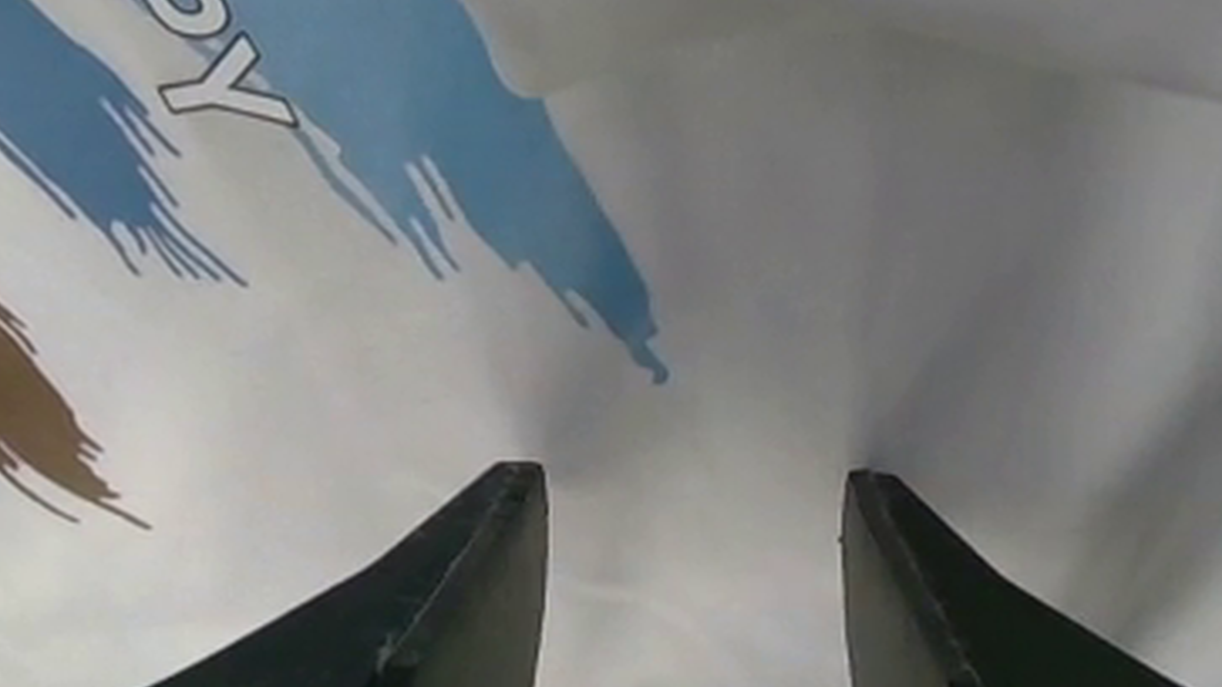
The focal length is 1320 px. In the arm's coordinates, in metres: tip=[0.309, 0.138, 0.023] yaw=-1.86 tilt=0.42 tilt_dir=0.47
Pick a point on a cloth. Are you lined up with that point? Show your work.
Cloth: at (1136, 11)
Spot straight below the gripper: (709, 453)
Error right in the picture ≈ 0.039 m
Error up in the picture ≈ 0.059 m
Picture right, in the arm's axes = (cos(yaw), sin(yaw)) = (cos(-1.86), sin(-1.86)) = (-0.285, -0.958)
Picture up, in the arm's axes = (-sin(yaw), cos(yaw)) = (0.958, -0.285)
Move = error right × picture right + error up × picture up = 0.039 × (-0.285, -0.958) + 0.059 × (0.958, -0.285) = (0.045, -0.054) m
Target = tip + move = (0.309, 0.138) + (0.045, -0.054) = (0.354, 0.084) m
Length of the move = √(0.045² + (-0.054)²) = 0.070 m
Lined up (within 0.02 m)? 0.070 ≥ 0.02, so no
